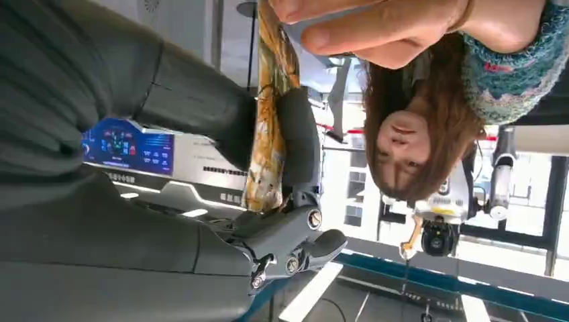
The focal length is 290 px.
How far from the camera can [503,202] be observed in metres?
1.456

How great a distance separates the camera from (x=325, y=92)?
17.532ft

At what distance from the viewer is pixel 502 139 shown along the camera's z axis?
1500 millimetres

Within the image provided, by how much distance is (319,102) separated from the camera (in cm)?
539.2

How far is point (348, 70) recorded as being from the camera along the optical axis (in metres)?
3.416
